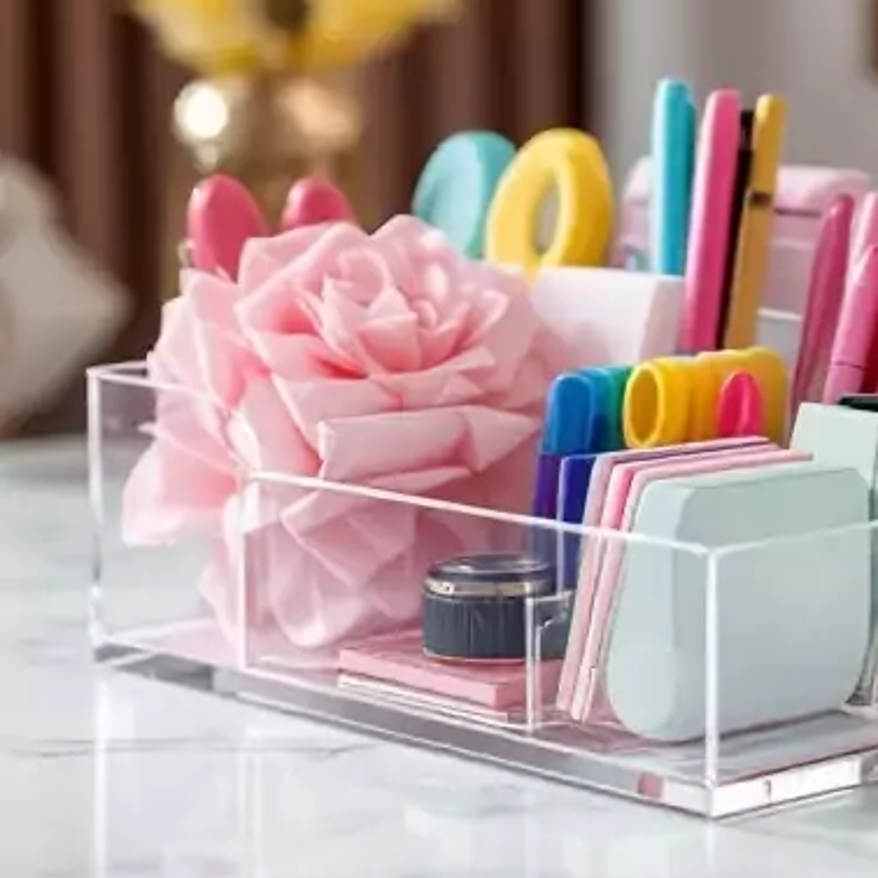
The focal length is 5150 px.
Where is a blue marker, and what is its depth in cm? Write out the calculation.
Location: (671, 178)
Endpoints: (667, 275), (674, 80)
Span in the image = sqrt((674 - 667)^2 + (275 - 80)^2) = 195 px
Physical span ≈ 7.0 cm
Distance = focal length * physical span / span in the image = 5150 * 7.0 / 195 = 184.9 cm
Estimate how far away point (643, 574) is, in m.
1.572
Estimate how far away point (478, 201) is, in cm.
193.4
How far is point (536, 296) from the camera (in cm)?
180.5
